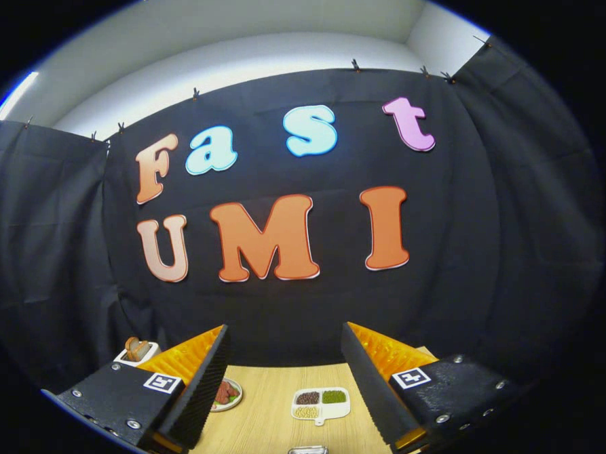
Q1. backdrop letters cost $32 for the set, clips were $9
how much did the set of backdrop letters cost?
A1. The letter set cost $32.

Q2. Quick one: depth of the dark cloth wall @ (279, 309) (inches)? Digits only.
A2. 27.7

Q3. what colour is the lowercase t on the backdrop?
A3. The t is pinkish purple.

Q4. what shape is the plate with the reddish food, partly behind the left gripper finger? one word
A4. Round

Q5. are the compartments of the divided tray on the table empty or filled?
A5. The compartments are filled.

